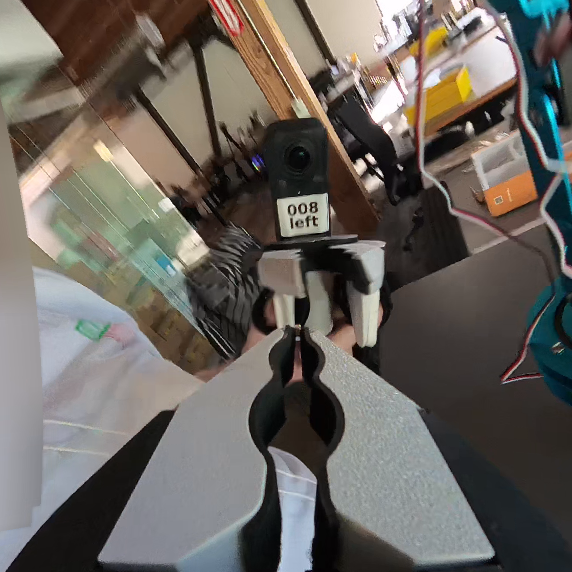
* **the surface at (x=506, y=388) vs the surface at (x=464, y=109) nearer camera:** the surface at (x=506, y=388)
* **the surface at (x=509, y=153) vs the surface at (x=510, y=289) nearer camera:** the surface at (x=510, y=289)
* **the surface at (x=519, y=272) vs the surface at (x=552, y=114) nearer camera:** the surface at (x=552, y=114)
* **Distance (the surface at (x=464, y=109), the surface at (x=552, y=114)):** 2143 millimetres
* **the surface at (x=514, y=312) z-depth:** 372 millimetres
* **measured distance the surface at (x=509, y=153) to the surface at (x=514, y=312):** 1207 millimetres
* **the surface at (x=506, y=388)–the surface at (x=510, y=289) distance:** 129 millimetres
